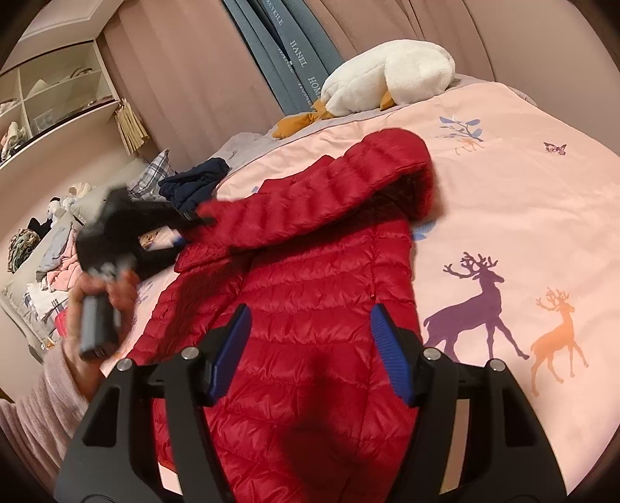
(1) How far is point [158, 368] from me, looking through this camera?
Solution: 69mm
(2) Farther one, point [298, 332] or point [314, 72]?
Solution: Point [314, 72]
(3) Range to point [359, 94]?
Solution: 663mm
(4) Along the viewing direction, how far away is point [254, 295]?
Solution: 253mm
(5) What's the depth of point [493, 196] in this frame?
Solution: 223mm
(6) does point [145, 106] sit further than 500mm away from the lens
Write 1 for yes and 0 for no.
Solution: 1
